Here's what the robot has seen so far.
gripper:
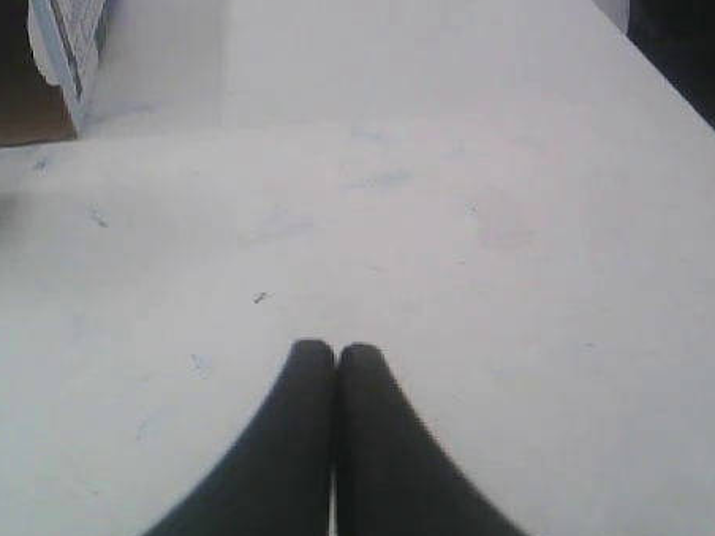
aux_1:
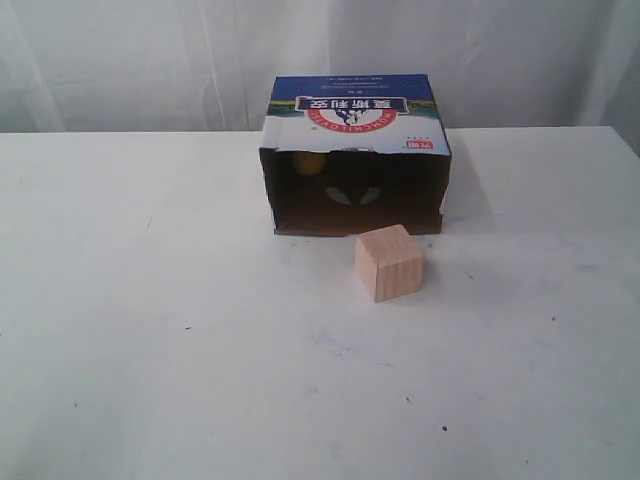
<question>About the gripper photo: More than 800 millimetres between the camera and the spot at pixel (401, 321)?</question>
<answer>nope</answer>
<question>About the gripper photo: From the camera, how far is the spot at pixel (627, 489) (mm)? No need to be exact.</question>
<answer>277</answer>
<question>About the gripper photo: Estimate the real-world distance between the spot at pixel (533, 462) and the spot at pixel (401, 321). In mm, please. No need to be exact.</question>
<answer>83</answer>
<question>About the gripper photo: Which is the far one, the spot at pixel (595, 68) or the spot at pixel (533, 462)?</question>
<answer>spot at pixel (595, 68)</answer>
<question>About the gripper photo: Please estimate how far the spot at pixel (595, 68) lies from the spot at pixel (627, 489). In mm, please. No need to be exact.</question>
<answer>309</answer>
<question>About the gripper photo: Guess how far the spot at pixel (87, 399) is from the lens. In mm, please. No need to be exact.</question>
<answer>318</answer>
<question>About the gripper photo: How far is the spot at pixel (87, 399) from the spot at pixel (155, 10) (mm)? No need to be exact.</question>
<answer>383</answer>
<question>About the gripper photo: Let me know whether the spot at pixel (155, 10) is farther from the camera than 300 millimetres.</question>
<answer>yep</answer>
